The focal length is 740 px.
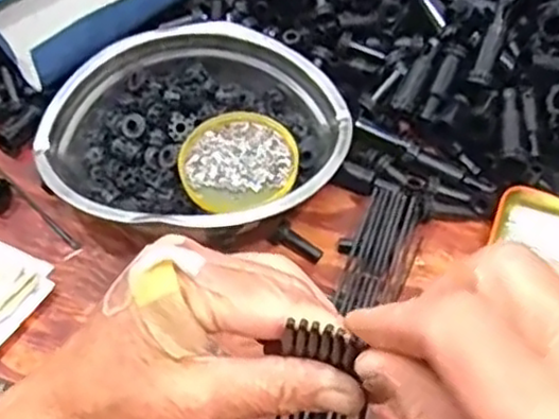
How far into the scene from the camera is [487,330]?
8.29 inches

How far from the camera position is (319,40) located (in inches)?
24.65

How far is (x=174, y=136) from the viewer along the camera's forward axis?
0.575m

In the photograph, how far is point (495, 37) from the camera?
59.7 centimetres

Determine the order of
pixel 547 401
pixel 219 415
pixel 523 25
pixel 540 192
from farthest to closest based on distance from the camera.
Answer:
pixel 523 25 > pixel 540 192 > pixel 219 415 > pixel 547 401

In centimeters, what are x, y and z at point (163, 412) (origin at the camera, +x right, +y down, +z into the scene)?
(-4.1, 7.3, 26.1)

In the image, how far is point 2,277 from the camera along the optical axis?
514 millimetres

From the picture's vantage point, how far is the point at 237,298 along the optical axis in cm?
26.5

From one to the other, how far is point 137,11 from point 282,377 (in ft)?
1.340

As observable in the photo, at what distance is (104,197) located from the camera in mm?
537

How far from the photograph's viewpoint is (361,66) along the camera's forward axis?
62.3 cm

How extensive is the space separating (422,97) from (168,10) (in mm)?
222

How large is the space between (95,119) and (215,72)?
108 millimetres

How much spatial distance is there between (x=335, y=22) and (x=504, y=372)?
0.466 meters

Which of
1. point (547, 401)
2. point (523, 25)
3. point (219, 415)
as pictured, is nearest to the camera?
point (547, 401)

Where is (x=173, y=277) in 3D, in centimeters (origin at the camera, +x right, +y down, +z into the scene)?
(-3.8, 2.4, 26.3)

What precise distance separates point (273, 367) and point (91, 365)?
67 millimetres

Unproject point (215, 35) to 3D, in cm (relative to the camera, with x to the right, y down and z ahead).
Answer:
(-5.1, -13.8, 60.0)

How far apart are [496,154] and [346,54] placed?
0.149 meters

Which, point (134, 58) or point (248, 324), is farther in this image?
point (134, 58)

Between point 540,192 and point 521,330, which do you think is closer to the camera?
point 521,330

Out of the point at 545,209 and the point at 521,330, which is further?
the point at 545,209

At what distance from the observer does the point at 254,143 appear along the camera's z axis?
21.90 inches
